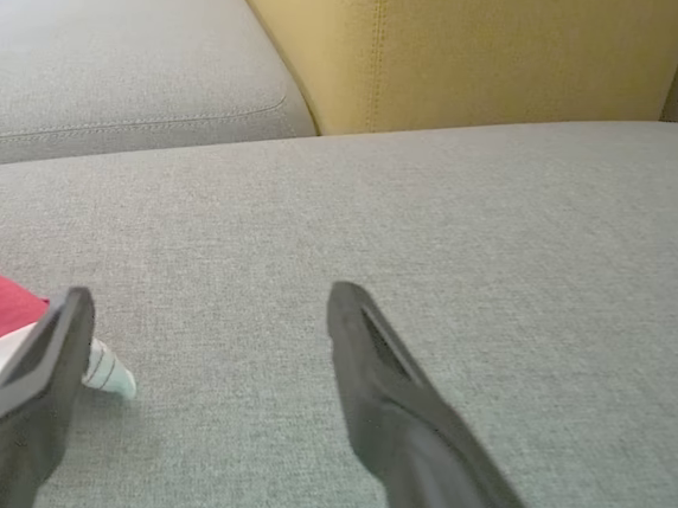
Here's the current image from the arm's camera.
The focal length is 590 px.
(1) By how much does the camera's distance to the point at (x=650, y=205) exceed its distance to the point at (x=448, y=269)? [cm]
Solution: around 7.0 centimeters
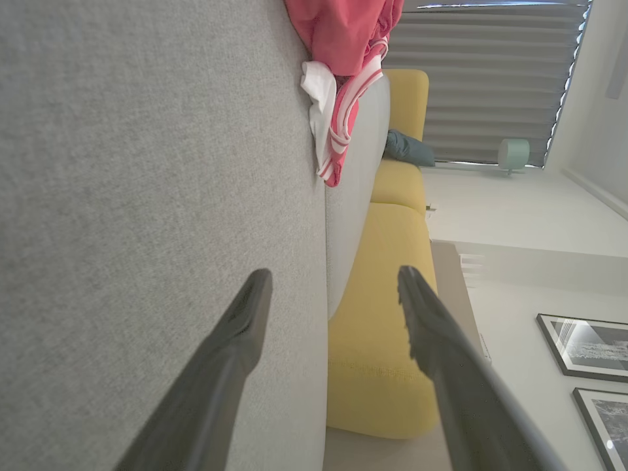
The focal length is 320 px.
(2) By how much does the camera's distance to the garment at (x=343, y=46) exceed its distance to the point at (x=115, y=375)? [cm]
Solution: around 13.9 centimeters
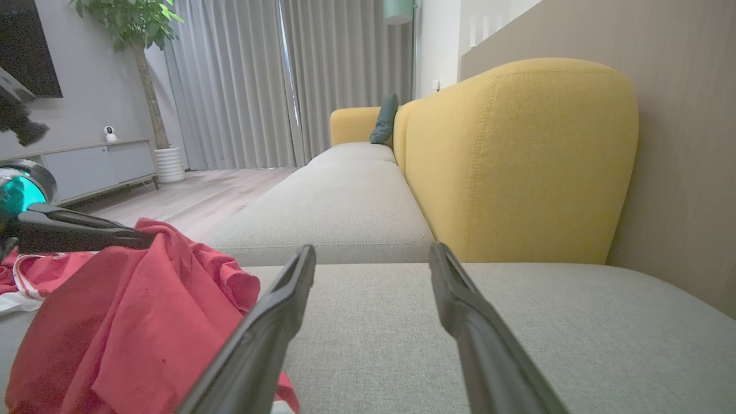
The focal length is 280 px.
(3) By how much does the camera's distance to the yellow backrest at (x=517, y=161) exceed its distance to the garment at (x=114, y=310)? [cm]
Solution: around 29.2 centimeters
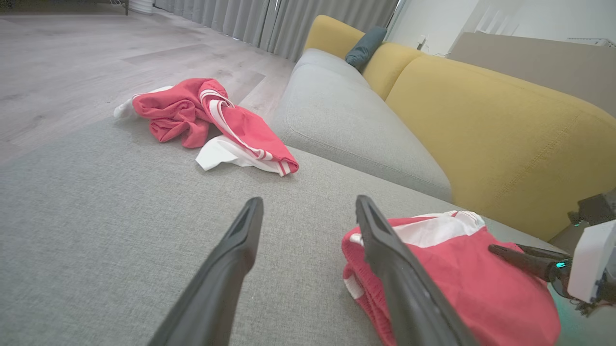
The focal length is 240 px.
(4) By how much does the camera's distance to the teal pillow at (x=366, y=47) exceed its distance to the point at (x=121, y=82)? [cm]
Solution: around 102.2 centimeters
